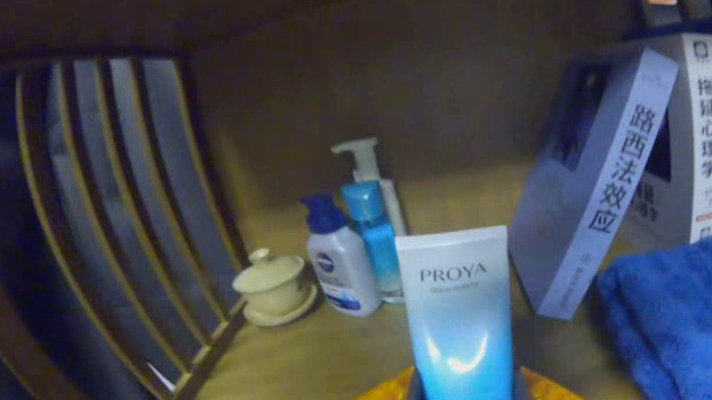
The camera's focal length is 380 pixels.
The distance from the camera to the wooden countertop at (x=275, y=379) exceeds that to the blue-to-white plastic squeeze tube at (x=460, y=356) by 186 mm.
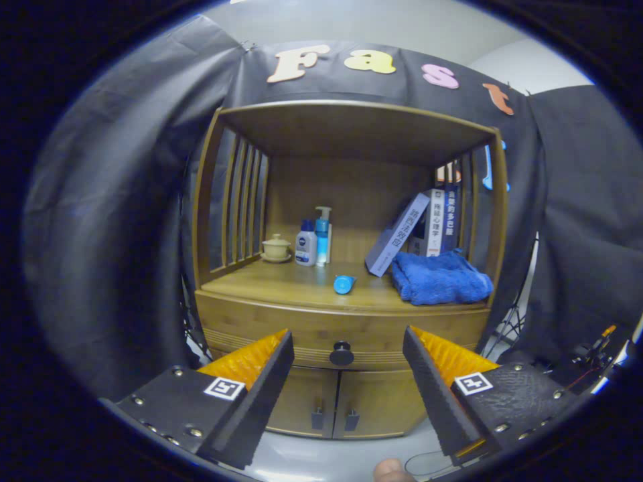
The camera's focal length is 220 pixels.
The distance from the camera to the point at (x=414, y=164) exceeds that to the point at (x=224, y=324) by 262 mm.
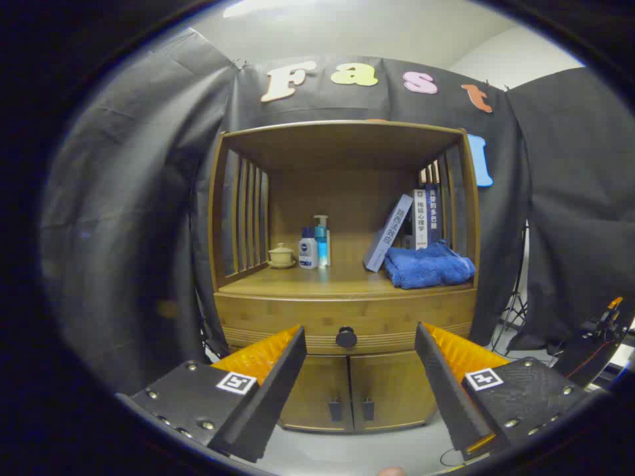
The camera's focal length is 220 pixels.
The distance from the camera to the blue cap at (x=307, y=233) exceeds that to the point at (x=285, y=315) by 281 mm.
